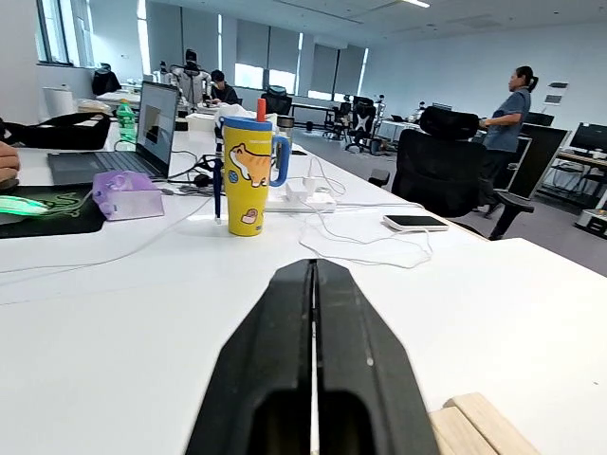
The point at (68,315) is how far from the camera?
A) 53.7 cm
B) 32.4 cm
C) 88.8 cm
B
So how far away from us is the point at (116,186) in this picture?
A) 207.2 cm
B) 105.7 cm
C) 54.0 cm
C
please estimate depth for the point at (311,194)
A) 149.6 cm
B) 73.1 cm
B
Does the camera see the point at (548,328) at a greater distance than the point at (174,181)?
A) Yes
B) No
B
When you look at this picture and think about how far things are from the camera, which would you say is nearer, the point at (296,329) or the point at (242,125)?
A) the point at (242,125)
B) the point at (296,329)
B
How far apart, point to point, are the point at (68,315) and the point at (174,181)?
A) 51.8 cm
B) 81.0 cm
A
